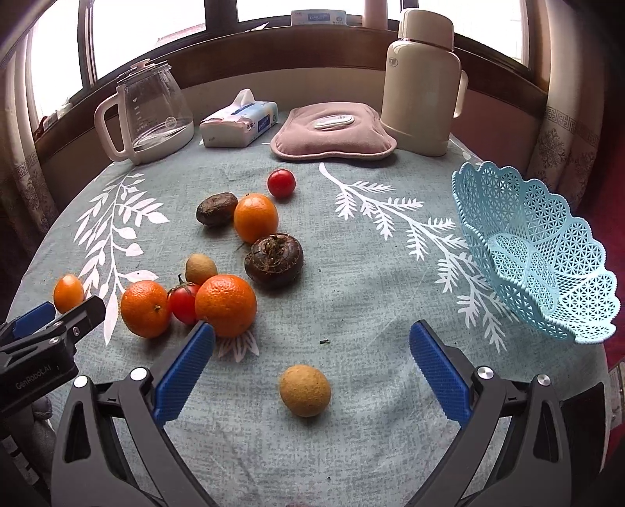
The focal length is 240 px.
Checking: how far is the tan fruit at (305, 390) from my camera right now? Tell me briefly.

Somewhere near 10.1 cm.

Depth order question: does the point at (260, 347) come after the point at (200, 362) going away from the camera? True or false?

true

Which is nearer to the camera, would you say: the point at (465, 107) or the point at (350, 213)? Tell me briefly.

Should be the point at (350, 213).

The point at (287, 328) and the point at (264, 410): which is further from the camera? Tell me briefly.

the point at (287, 328)

Based on this photo, what's the distance between the tan fruit at (305, 390) and the point at (287, 328)? Tell me briefly.

Roughly 5.1 cm.

How far is the point at (264, 410) to the point at (465, 107)? Tell me briefly.

Roughly 77.4 cm in a straight line.

Checking: how far is the point at (329, 318) from my camera right now? Answer in a sentence.

It's about 15.1 cm away.

how far away is the point at (350, 213) from the point at (260, 347)
Tell me briefly.

About 14.1 cm apart.

